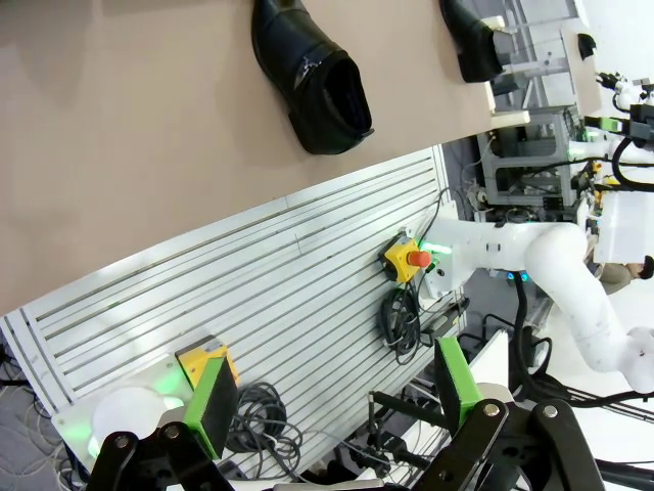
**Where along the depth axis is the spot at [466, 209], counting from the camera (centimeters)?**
247.6 centimeters.

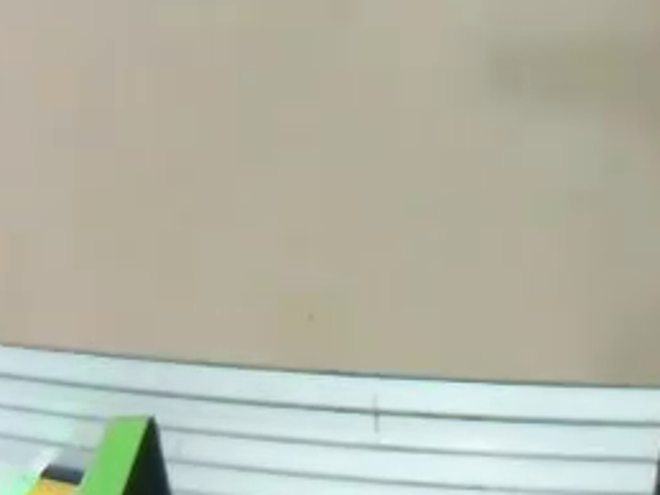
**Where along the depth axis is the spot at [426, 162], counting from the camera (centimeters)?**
43.3 centimeters.

